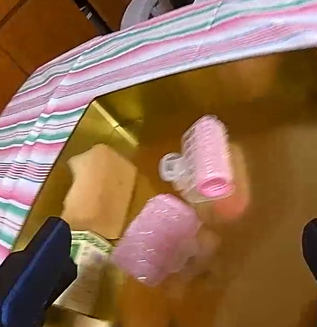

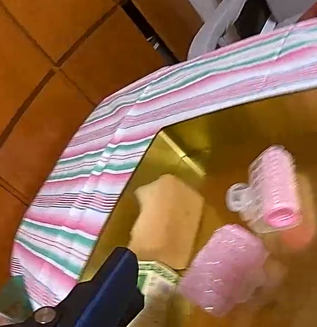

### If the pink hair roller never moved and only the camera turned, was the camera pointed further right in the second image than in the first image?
no

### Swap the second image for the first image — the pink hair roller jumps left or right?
left

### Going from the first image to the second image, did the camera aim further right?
no

